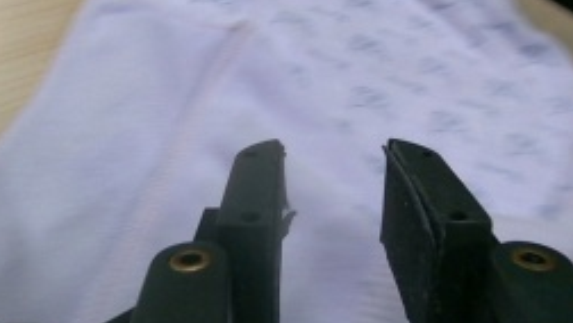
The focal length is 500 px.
**Question:** Could you check which is nearer to the camera, the spot at <71, 46> or the cloth at <351, 48>?
**Answer:** The spot at <71, 46>

**Question:** Could you check which is nearer to the camera, the spot at <119, 155> or the spot at <478, 67>?
**Answer:** The spot at <119, 155>

**Question:** Could you check which is nearer to the camera, the spot at <235, 258> or the spot at <458, 32>?
**Answer:** The spot at <235, 258>

**Question:** Camera-to-spot at <442, 85> range? I need it in cm. Roughly is fine.
**Answer:** 34 centimeters

**Question:** Estimate how far the cloth at <351, 48> lies from the spot at <458, 32> in the physical scene. I need it in cm. Roughly is fine.
**Answer:** 13 centimeters

**Question:** distance from camera to the spot at <455, 114>? I need it in cm. Roughly is fine.
**Answer:** 32 centimeters

